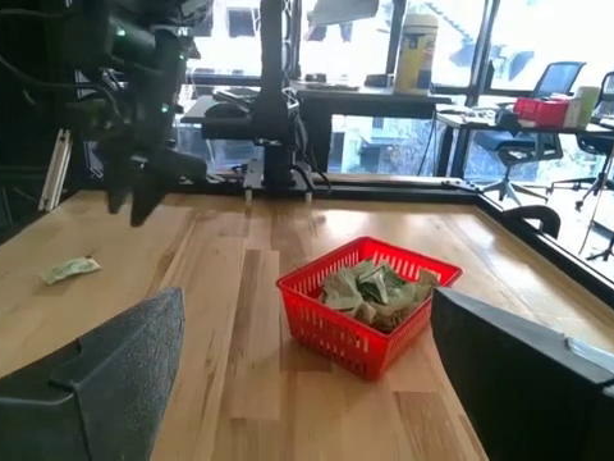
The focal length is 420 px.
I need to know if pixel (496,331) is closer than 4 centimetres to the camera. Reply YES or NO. NO
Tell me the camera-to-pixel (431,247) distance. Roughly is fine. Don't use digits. fifty-nine centimetres
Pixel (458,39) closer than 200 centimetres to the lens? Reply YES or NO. NO
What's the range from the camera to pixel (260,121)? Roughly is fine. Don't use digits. seventy centimetres
